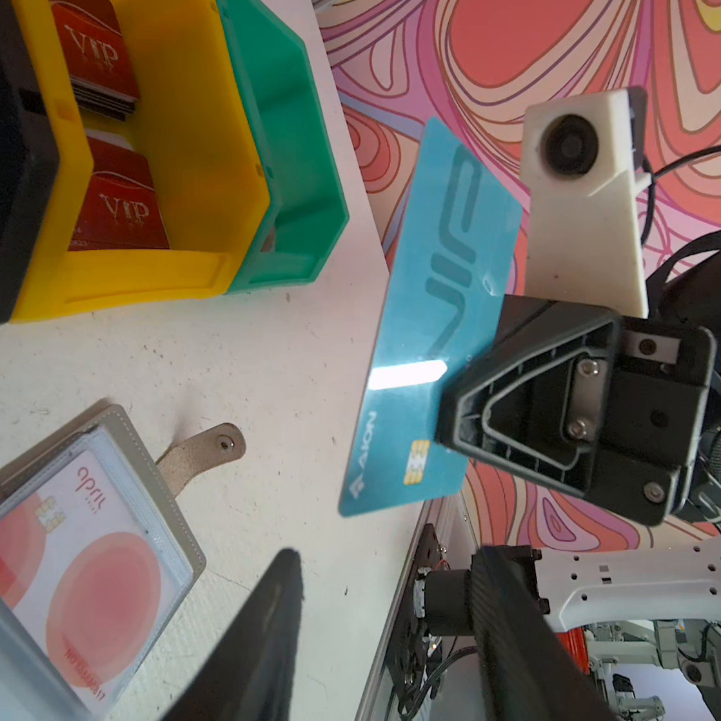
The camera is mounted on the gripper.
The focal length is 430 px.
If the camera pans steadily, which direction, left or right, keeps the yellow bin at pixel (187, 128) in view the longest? left
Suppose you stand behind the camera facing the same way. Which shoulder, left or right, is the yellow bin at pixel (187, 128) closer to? left
